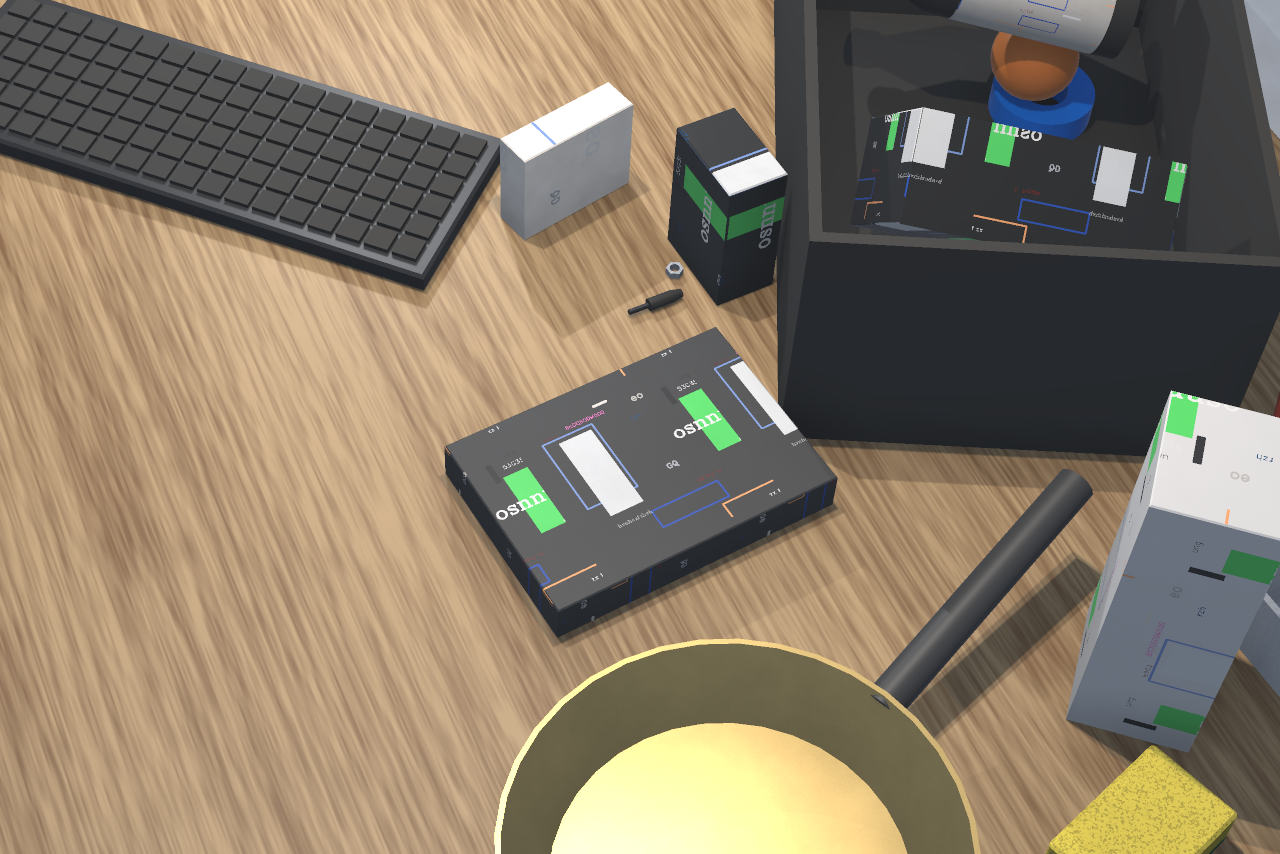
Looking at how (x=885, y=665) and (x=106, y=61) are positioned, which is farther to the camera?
(x=106, y=61)

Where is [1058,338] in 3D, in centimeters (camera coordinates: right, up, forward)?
(23.2, 4.9, 122.5)

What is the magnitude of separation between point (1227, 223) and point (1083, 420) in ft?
0.468

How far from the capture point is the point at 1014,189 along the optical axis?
1229 millimetres

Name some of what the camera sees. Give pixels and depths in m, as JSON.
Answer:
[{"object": "keyboard", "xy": [237, 141], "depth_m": 1.407}]

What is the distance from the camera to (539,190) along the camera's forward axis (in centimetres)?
136.3

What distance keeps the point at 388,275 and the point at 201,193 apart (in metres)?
0.132

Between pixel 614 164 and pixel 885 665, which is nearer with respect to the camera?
pixel 885 665

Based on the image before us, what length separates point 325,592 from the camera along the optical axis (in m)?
1.222

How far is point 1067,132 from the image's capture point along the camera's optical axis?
1454mm

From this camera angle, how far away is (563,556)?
121.1 cm

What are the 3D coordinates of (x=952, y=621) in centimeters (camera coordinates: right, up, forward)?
(16.4, -10.2, 116.4)

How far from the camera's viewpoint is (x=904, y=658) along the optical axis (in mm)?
1158

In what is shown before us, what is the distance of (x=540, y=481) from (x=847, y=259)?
0.214m

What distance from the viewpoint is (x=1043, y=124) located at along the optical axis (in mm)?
1444

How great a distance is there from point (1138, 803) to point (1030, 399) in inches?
9.87

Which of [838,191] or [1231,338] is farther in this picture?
[838,191]

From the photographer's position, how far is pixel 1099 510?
4.204ft
